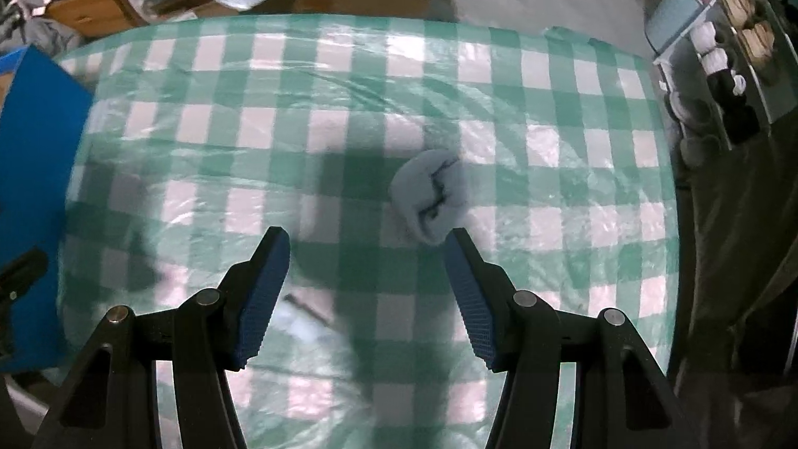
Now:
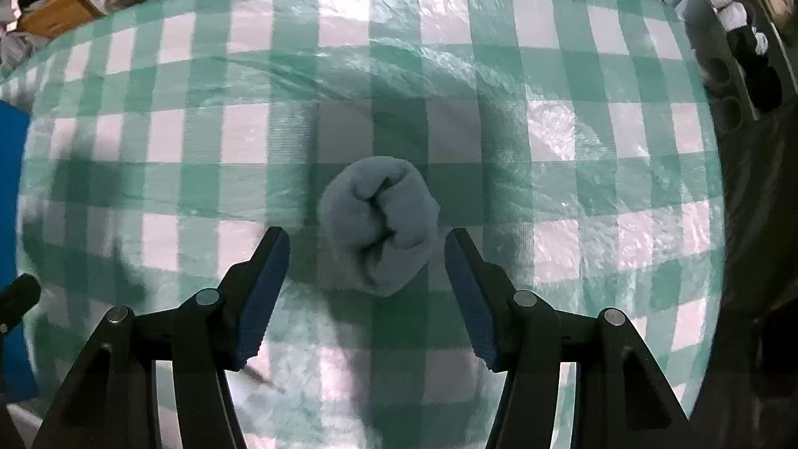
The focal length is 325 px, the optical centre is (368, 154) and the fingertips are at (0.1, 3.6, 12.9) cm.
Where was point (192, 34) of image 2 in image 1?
[282, 51]
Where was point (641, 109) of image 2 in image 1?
[608, 133]
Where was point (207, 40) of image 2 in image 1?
[296, 57]
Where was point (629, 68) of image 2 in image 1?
[601, 104]
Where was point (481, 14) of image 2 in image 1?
[499, 63]
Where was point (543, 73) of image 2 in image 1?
[539, 106]
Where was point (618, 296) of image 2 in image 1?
[592, 266]
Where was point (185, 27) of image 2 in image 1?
[274, 44]
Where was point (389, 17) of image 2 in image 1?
[437, 59]
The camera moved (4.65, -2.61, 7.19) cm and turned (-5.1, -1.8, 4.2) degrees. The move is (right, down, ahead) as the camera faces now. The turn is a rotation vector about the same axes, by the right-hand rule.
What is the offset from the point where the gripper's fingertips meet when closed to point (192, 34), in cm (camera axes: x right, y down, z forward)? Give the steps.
Same point in image 1: (282, 51)
Lens distortion: too large to triangulate
Estimated depth ~ 18.6 cm
Right of the camera ~ -11.9 cm
Down from the camera ~ -8.1 cm
From the fingertips = (right, down, depth) - fingertips = (-11.9, -8.1, 18.6) - (0.1, 3.6, 12.9) = (-12.0, -11.7, 5.7) cm
Would the fingertips close on that exact spot? no
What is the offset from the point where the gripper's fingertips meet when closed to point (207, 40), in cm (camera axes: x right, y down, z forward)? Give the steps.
Same point in image 1: (296, 57)
Lens distortion: too large to triangulate
Estimated depth ~ 18.6 cm
Right of the camera ~ -10.6 cm
Down from the camera ~ -7.5 cm
From the fingertips = (right, down, depth) - fingertips = (-10.6, -7.5, 18.6) - (0.1, 3.6, 12.9) = (-10.7, -11.1, 5.7) cm
Would the fingertips close on that exact spot? no
